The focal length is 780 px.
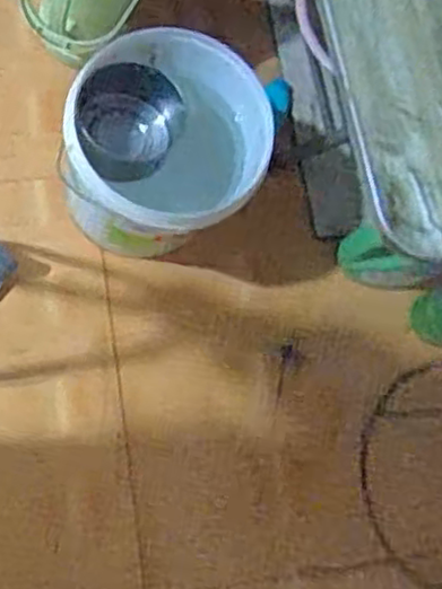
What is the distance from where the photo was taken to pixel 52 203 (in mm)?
1182

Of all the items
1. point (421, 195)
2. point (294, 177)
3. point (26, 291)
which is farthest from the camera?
point (294, 177)

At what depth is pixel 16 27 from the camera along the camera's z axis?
1.230 m

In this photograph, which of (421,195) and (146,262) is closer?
(421,195)

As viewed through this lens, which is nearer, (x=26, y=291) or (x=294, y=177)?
(x=26, y=291)

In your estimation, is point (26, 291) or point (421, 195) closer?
point (421, 195)

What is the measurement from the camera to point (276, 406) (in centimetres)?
121.3

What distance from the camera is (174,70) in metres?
1.048

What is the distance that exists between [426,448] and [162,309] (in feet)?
1.511

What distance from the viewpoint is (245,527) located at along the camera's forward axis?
1.174 meters

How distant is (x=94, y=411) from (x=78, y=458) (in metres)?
0.069

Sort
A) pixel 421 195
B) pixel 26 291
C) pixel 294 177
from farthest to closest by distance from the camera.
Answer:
pixel 294 177 > pixel 26 291 > pixel 421 195

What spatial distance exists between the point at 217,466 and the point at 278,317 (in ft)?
0.794

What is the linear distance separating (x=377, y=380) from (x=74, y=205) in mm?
546

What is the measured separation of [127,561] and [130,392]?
0.226 metres

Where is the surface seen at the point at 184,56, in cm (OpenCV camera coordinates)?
(-4.9, -32.3, 103.4)

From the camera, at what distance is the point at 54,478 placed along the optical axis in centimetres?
111.2

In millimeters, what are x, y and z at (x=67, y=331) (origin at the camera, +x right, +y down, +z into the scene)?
(-228, 53, 1144)

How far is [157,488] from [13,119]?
60.2 cm

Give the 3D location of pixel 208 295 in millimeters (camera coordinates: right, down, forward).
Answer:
(-22, -2, 1224)

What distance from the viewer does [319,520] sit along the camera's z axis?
121.5 cm

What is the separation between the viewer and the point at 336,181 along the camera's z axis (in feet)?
4.276

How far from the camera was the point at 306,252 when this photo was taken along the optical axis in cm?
130.3
